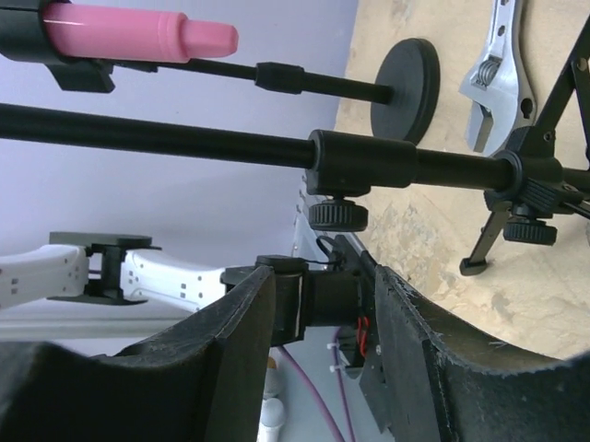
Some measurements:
Question: Does the spot at pixel 205,194 lie beyond 0.41 m of the camera?
(A) Yes
(B) No
Answer: A

Question: What depth does the camera see the spot at pixel 500,194 at?
(A) 0.084 m
(B) 0.059 m
(C) 0.119 m
(D) 0.169 m
Answer: D

Question: Estimate how far from the lens the spot at pixel 139,78 is.
(A) 0.924 m
(B) 1.439 m
(C) 0.381 m
(D) 0.594 m
Answer: D

Question: depth from camera for the spot at pixel 185,189
(A) 2.607 m
(B) 0.675 m
(C) 1.326 m
Answer: B

Question: As seen in the photo, which lies farther from the camera: the spot at pixel 572,192 or the spot at pixel 300,353?
(A) the spot at pixel 572,192
(B) the spot at pixel 300,353
Answer: B

